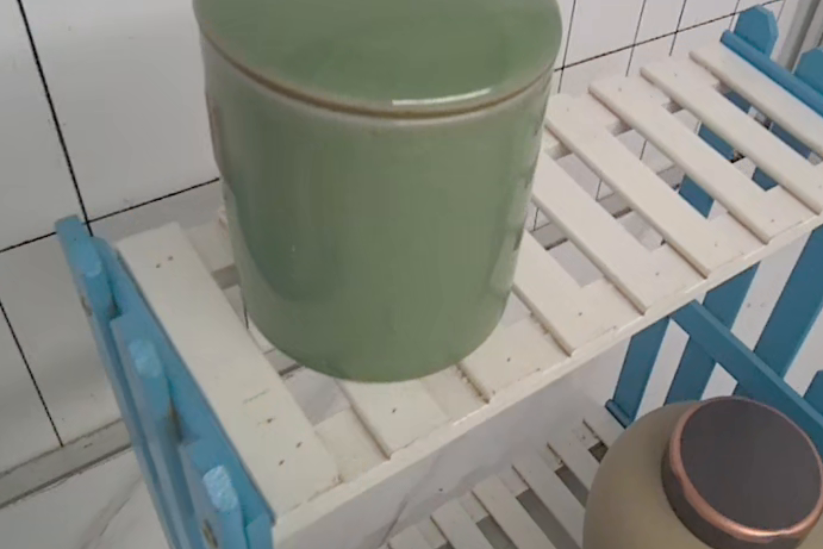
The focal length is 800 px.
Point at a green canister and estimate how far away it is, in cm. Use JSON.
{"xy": [379, 25], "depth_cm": 15.8}
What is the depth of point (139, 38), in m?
0.376
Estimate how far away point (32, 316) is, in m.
0.437
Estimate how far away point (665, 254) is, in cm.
27.1
